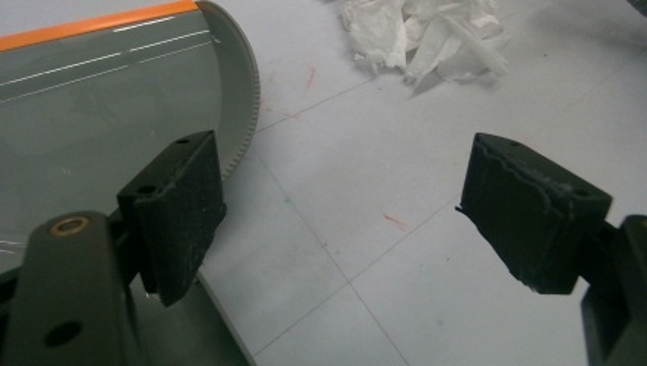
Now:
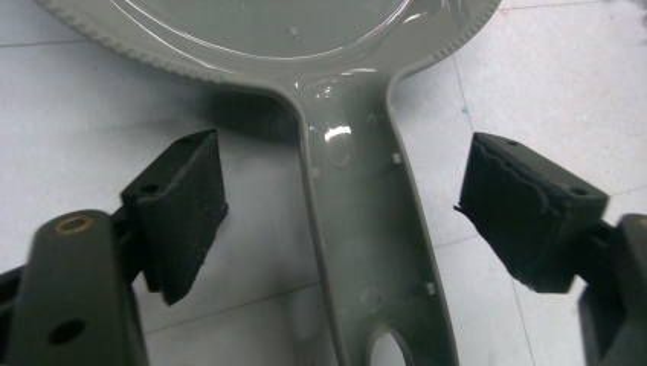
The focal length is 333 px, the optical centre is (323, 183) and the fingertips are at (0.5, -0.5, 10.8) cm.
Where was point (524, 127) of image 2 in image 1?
[342, 193]
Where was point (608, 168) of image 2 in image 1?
[421, 195]
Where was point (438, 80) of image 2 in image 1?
[257, 186]
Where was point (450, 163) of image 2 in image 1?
[289, 247]
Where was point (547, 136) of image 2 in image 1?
[363, 192]
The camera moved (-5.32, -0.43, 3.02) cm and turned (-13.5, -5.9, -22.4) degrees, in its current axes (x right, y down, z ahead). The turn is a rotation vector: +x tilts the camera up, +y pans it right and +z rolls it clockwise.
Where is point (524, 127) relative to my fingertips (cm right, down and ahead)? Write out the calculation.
Same point in image 1: (342, 193)
Lens distortion: small
With the camera's turn undone = (342, 193) rotated by (13.5, 5.9, 22.4) degrees = (387, 129)
Shift in x = 387 − 524 = -137 px
Pixels from centre = 387 − 323 = 64 px
Depth = (focal length × move right − pixels from centre × move ahead) / shift = (333 × (-5.32) − 64 × 3.02) / (-137) = (-1771.56 − 193.28) / (-137) = -1964.84 / (-137) = 14.3 cm
Right of the camera = (x − centre x) × depth / focal length = (524 − 323) × 14.3 / 333 = 8.6 cm
Down from the camera = (y − centre y) × depth / focal length = (127 − 183) × 14.3 / 333 = -2.4 cm
Offset = (right, down, depth) − fingertips = (8.6, -2.4, 14.3) − (0.5, -0.5, 10.8) = (8.1, -1.9, 3.5) cm
If I closed now, would that point be between the fingertips? no
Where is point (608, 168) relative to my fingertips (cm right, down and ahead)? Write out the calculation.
Same point in image 1: (421, 195)
Lens distortion: small
With the camera's turn undone = (421, 195) rotated by (13.5, 5.9, 22.4) degrees = (462, 162)
Shift in x = 462 − 608 = -146 px
Pixels from centre = 462 − 323 = 139 px
Depth = (focal length × move right − pixels from centre × move ahead) / shift = (333 × (-5.32) − 139 × 3.02) / (-146) = (-1771.56 − 419.78) / (-146) = -2191.34 / (-146) = 15.0 cm
Right of the camera ≈ 13.0 cm
Down from the camera ≈ -0.7 cm
Offset = (right, down, depth) − fingertips = (13.0, -0.7, 15.0) − (0.5, -0.5, 10.8) = (12.5, -0.2, 4.2) cm
If I closed now, would that point be between the fingertips? no
